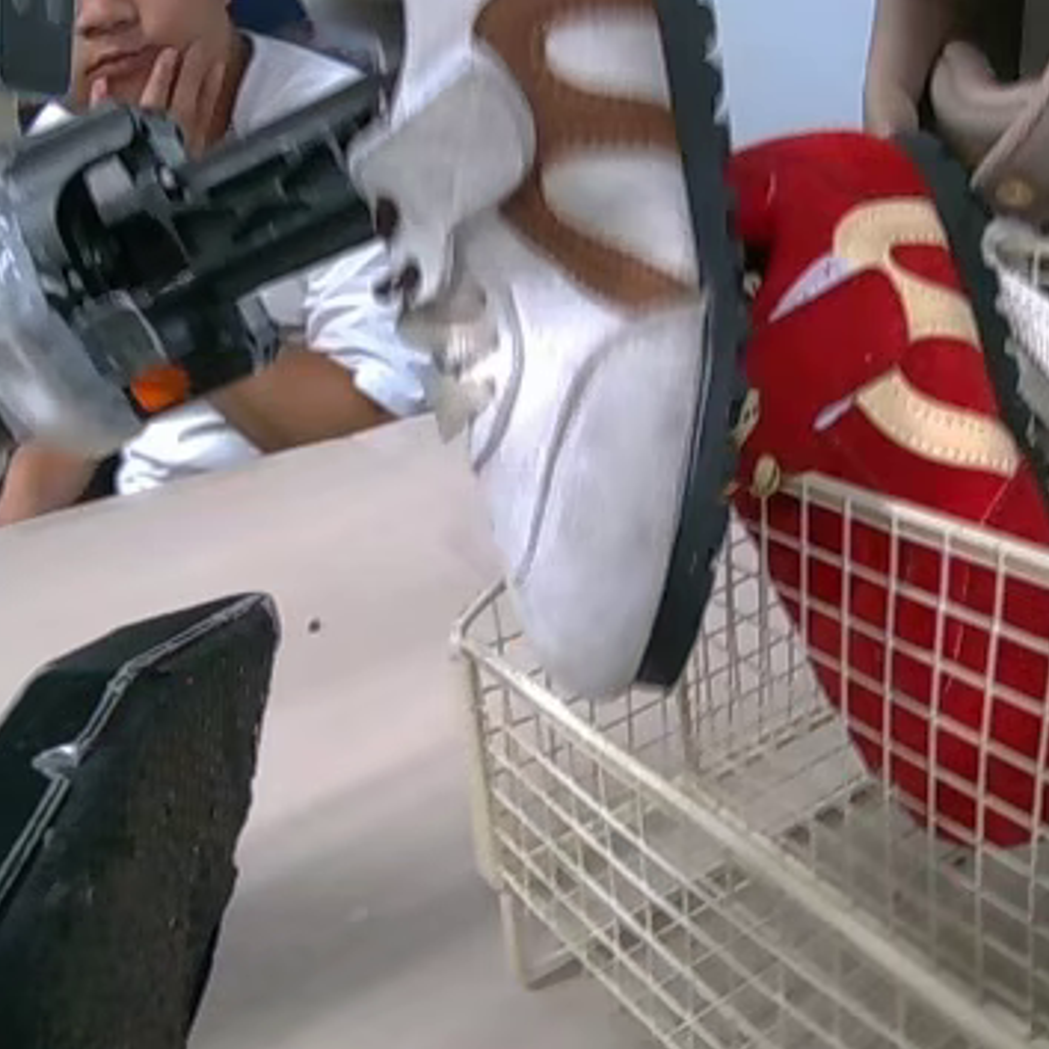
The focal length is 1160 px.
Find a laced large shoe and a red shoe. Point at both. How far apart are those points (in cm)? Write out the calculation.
Laced large shoe: at (549, 152), depth ≈ 19.6 cm
Red shoe: at (884, 383), depth ≈ 23.3 cm
Offset in the image plane ≈ 7.5 cm
Depth offset = 23.3 - 19.6 = 3.7 cm
Total distance = sqrt(offset in the image plane^2 + depth offset^2) = sqrt(7.5^2 + 3.7^2) = 8.4 cm
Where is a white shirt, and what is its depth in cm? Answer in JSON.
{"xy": [324, 309], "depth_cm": 90.7}
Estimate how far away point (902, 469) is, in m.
0.235
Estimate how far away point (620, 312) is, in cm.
19.8
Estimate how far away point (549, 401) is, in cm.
20.1
